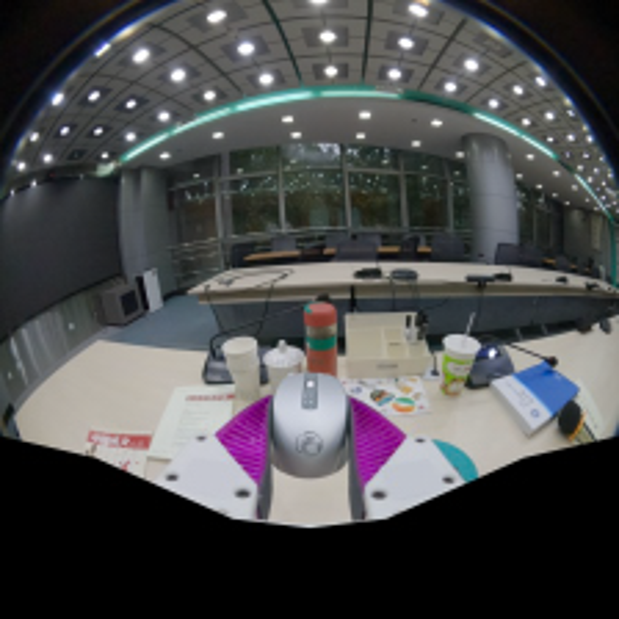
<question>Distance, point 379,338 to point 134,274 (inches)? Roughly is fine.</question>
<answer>194 inches.</answer>
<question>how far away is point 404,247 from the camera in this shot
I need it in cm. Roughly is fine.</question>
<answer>283 centimeters.</answer>
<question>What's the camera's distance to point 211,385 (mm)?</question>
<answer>589 millimeters.</answer>
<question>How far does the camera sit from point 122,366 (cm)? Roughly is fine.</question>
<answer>67 centimeters.</answer>
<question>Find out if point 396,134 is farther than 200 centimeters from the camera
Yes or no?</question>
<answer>Yes.</answer>
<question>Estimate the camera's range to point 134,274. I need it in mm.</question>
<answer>3822 millimeters.</answer>
